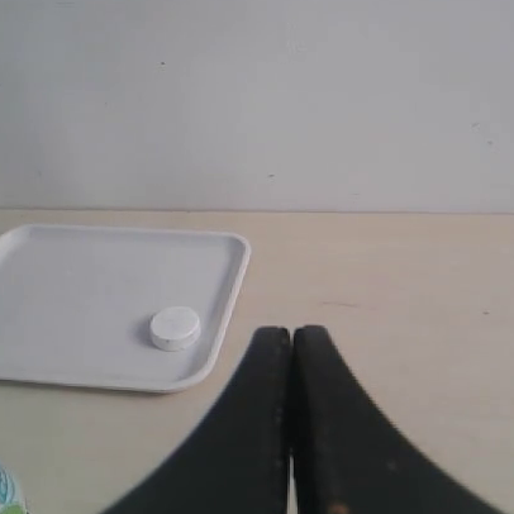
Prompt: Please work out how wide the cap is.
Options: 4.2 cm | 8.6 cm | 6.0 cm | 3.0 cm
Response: 4.2 cm

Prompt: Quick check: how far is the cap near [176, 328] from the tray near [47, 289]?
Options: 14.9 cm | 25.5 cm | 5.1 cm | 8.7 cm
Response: 14.9 cm

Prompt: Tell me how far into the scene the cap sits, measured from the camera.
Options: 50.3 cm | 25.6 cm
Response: 50.3 cm

